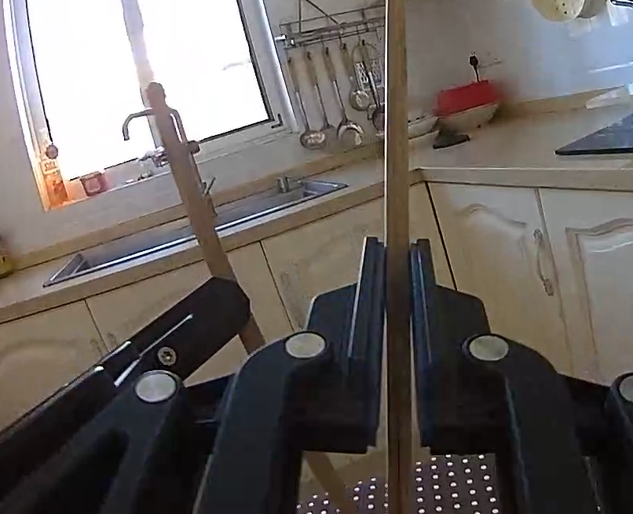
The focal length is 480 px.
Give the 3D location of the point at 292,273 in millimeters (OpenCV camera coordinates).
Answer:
(-54, 38, 1097)

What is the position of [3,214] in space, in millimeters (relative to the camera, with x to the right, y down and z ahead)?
(-1051, -64, 1376)

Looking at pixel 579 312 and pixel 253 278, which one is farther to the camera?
pixel 253 278

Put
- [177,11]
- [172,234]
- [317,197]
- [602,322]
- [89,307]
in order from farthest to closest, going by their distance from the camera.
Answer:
[177,11] > [172,234] > [317,197] > [89,307] > [602,322]

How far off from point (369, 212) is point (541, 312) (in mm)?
454

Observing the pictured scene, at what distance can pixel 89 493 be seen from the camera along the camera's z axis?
59mm

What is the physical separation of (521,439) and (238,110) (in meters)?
1.71

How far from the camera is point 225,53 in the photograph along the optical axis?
1597 mm

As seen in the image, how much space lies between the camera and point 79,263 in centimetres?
130.0

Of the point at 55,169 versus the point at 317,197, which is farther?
the point at 55,169

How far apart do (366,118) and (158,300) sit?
3.307ft

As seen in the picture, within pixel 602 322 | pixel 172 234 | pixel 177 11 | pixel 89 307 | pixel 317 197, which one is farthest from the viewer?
pixel 177 11

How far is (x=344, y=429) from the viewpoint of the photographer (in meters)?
0.07

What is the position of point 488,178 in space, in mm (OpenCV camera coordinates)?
(336, -147, 896)

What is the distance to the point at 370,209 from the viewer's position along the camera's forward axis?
1.13m

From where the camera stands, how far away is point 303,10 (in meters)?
1.53

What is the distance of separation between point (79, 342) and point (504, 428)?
109.3 cm

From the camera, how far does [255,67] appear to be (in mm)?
1626

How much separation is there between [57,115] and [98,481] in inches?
67.70

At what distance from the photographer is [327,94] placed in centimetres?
161.3

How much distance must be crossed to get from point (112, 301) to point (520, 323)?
888 millimetres

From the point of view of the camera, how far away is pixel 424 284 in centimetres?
9.9
